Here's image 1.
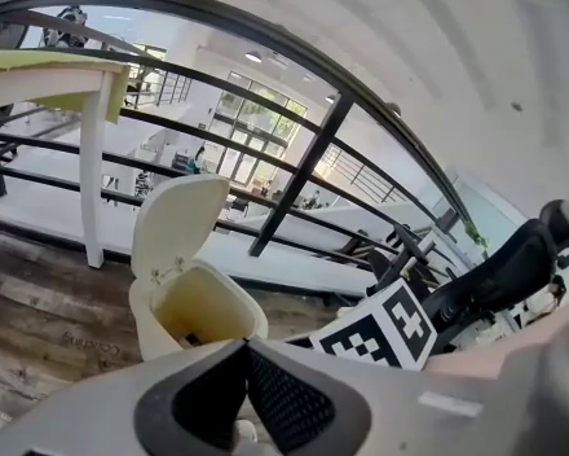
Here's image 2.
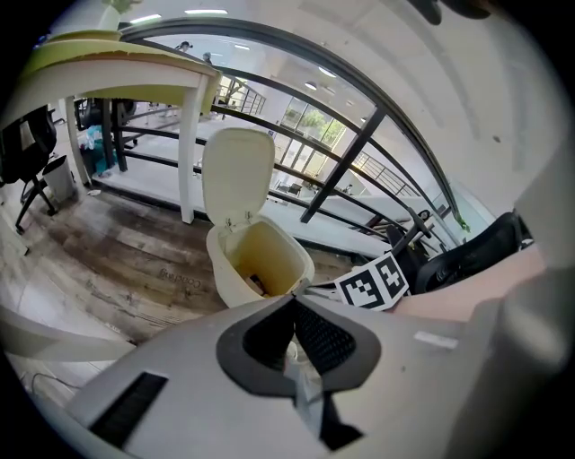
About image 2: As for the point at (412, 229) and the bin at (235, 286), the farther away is the point at (412, 229).
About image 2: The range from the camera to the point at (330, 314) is 7.3 cm.
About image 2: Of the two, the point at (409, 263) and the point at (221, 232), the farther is the point at (409, 263).
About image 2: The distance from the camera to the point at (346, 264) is 107.0 cm.
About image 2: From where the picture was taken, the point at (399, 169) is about 67.4 cm away.
